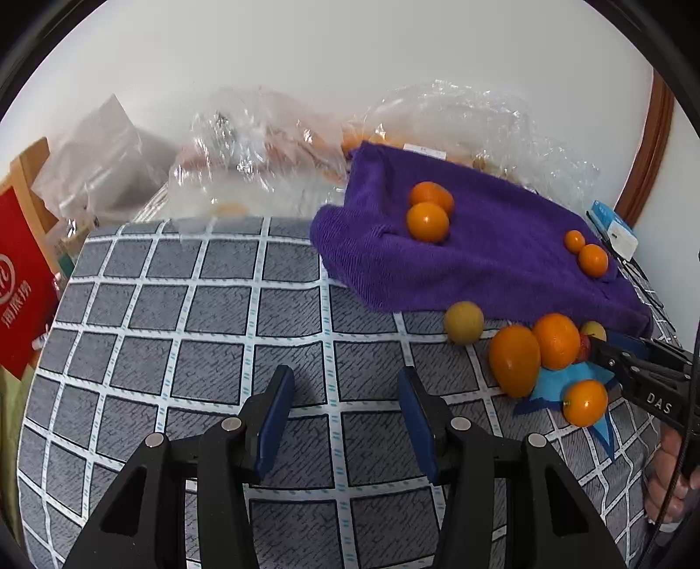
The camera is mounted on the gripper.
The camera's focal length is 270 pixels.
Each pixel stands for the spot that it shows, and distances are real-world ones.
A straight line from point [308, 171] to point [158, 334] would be 19cm long.
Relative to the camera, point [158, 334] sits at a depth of 13cm.
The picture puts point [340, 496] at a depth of 9cm.
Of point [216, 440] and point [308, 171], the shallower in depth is point [216, 440].
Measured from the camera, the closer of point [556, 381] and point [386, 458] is point [386, 458].
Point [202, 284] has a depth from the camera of 15cm.
